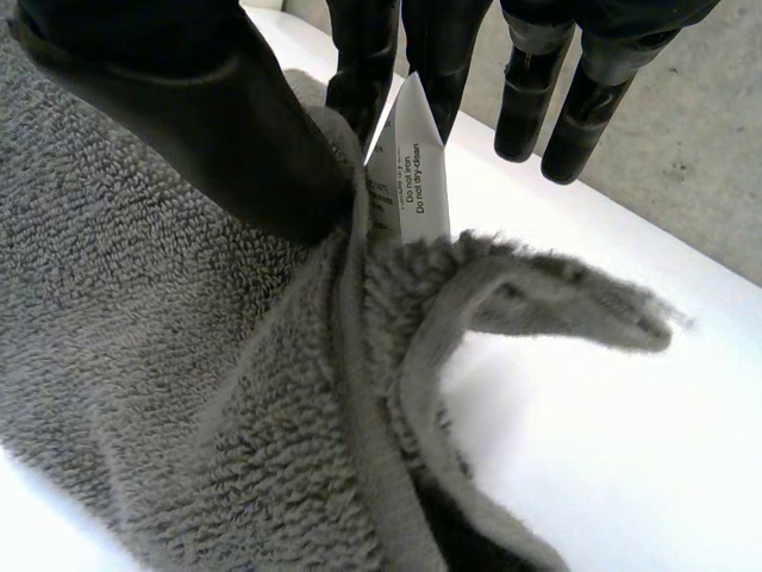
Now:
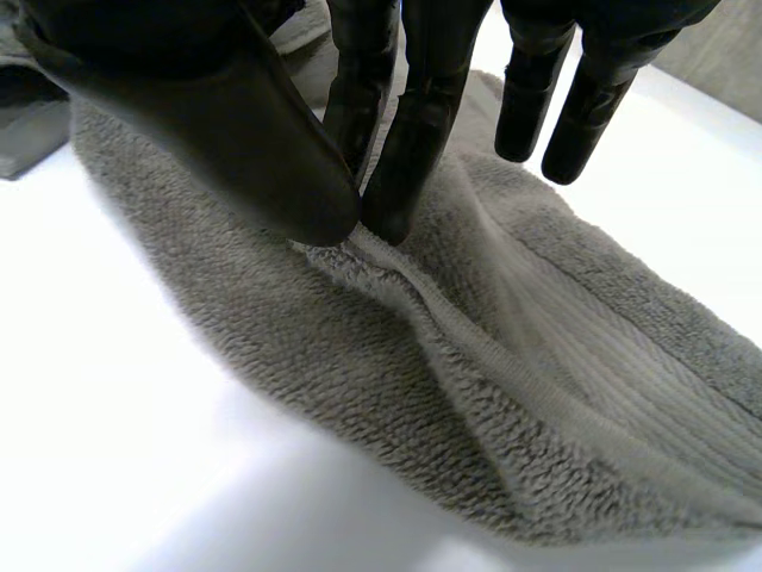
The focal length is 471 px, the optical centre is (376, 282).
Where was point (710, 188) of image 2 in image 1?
[538, 243]
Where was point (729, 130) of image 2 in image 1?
[554, 187]
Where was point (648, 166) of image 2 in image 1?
[484, 225]
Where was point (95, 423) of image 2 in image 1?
out of view
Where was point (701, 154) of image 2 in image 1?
[531, 211]
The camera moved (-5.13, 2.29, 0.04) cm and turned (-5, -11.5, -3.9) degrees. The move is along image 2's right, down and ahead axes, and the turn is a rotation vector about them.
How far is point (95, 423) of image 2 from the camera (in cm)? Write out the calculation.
In image 1: out of view, so can't triangulate
Depth ≈ 22.1 cm
